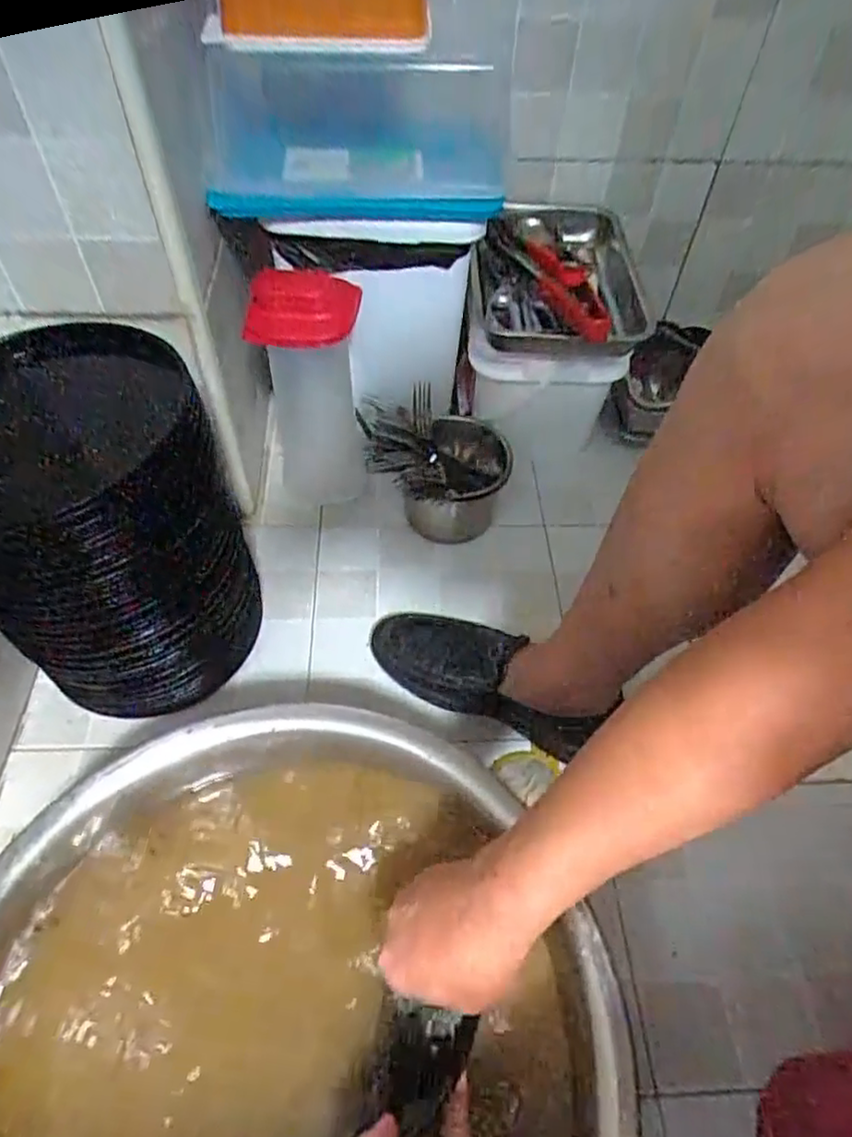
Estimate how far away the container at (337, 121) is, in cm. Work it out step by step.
Endpoints: (210, 131), (505, 137)
Actual span ≈ 31.2 cm
Span in pixels = √((505 − 210)² + (137 − 131)²) = 295 px
Focal length ≈ 660 px
Depth = focal length × actual span / span in pixels = 660 × 31.2 / 295 = 69.8 cm
